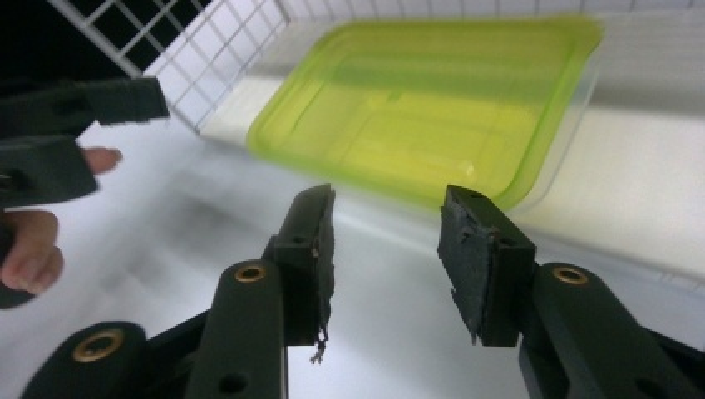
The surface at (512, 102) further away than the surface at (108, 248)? no
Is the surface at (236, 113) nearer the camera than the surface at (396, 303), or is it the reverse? In the depth comparison of the surface at (236, 113) and the surface at (396, 303), the closer one is the surface at (396, 303).
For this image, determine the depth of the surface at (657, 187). The distance between the lens and the surface at (657, 187) is 6.1 in.
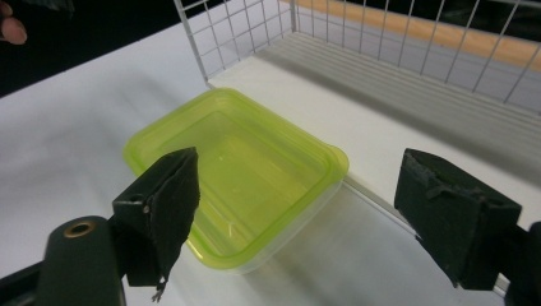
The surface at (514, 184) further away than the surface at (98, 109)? no
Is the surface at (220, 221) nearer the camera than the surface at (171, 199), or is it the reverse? In the depth comparison of the surface at (220, 221) and the surface at (171, 199), the closer one is the surface at (171, 199).
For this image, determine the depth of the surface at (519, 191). The distance between the lens and the surface at (519, 191) is 7.4 in.
